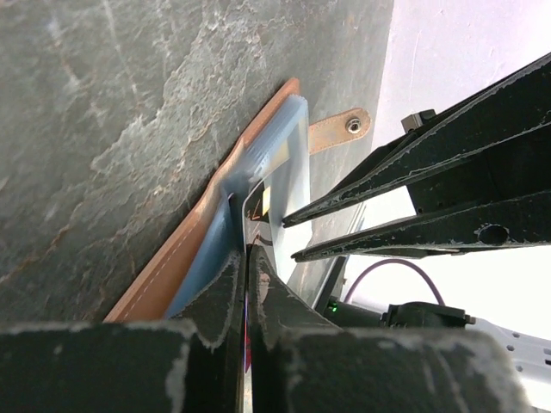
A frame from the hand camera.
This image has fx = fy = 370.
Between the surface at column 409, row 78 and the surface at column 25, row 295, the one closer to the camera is the surface at column 25, row 295.
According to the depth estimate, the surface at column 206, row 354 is 4.1 centimeters from the camera.
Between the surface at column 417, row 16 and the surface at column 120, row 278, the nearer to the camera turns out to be the surface at column 120, row 278.
